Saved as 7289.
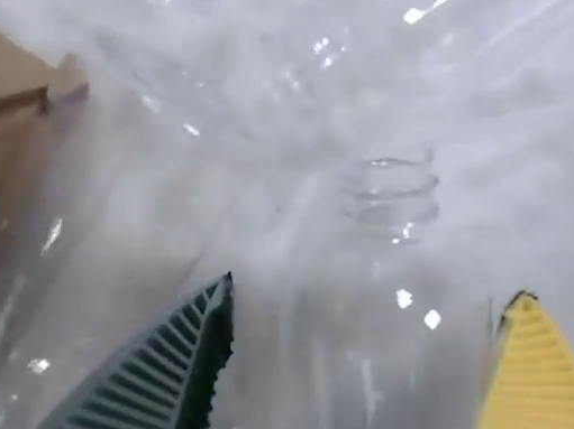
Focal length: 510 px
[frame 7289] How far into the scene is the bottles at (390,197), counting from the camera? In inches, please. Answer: About 4.8 inches
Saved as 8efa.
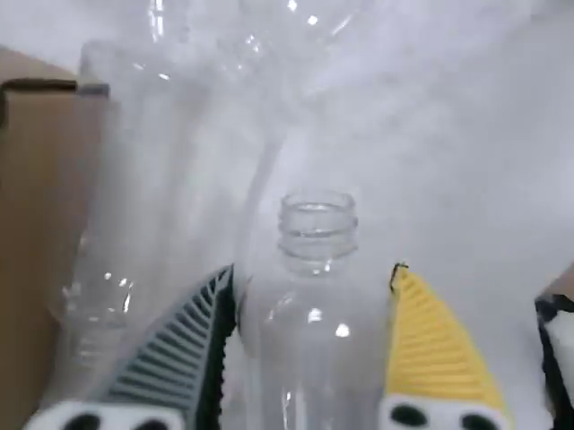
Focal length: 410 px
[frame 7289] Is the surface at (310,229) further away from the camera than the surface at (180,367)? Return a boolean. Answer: True
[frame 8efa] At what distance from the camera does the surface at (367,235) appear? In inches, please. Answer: About 5.9 inches
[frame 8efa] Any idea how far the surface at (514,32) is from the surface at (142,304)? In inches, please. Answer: About 6.4 inches
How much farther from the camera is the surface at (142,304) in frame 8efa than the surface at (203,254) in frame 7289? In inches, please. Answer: 1.4 inches
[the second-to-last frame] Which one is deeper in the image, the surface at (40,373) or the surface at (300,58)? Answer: The surface at (40,373)
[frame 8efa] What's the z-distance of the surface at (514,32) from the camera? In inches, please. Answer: About 5.0 inches
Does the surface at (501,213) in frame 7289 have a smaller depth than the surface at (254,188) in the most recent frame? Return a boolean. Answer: True
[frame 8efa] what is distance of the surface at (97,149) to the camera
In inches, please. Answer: About 5.6 inches
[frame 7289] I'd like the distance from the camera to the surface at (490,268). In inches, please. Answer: About 5.2 inches
